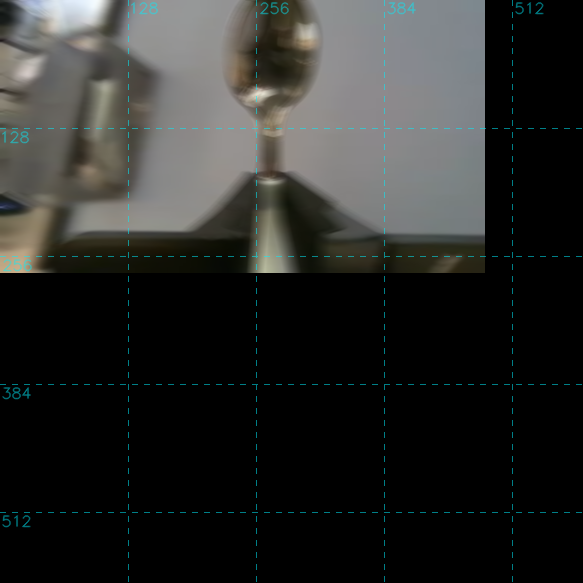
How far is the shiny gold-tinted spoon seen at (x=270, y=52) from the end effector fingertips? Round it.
2 in.

